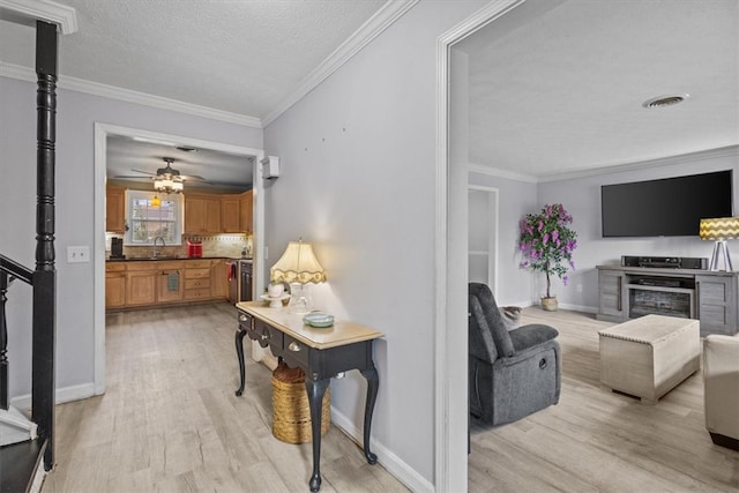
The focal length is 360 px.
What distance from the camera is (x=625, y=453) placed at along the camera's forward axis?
207 centimetres

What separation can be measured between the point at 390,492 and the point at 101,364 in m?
2.51

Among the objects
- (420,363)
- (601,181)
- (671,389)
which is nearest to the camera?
(420,363)

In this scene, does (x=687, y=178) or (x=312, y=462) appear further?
(x=687, y=178)

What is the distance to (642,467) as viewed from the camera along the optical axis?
76.6 inches

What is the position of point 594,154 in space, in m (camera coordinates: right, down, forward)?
(3.02, -1.24, 4.90)

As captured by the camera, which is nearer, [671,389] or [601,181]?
[671,389]

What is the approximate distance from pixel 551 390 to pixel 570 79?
2.31m

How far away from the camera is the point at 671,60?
96.3 inches

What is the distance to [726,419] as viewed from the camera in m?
2.07

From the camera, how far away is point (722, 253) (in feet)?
15.1

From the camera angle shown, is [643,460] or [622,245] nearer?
[643,460]

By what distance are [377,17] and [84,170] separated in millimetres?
2494

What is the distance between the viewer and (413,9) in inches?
70.7

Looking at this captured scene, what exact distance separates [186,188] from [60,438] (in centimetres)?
627

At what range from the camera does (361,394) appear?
2221 millimetres

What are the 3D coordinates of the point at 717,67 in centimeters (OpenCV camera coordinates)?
(241, -124, 253)

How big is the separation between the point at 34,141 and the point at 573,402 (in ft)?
14.4

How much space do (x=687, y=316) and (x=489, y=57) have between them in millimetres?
4698

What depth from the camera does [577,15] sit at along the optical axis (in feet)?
6.49

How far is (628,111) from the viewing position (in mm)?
3365

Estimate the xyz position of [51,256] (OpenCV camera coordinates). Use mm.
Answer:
(-1649, 54, 1891)

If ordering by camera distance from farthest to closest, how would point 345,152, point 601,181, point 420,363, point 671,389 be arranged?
point 601,181, point 671,389, point 345,152, point 420,363
